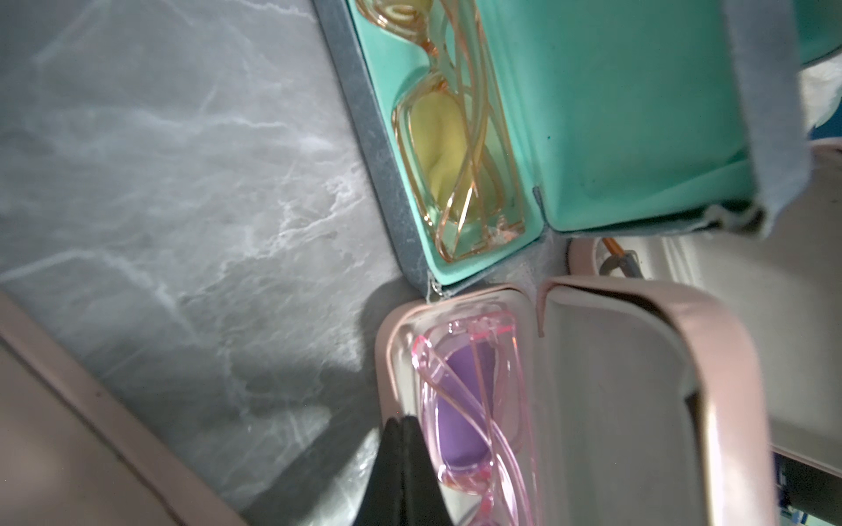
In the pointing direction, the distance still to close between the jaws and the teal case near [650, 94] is 2.6 centimetres.
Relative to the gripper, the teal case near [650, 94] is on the right.
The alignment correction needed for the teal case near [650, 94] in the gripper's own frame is 6.3 centimetres right and 9.0 centimetres up.
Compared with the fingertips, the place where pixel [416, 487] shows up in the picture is lower.
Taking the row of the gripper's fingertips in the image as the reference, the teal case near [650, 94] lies above it.
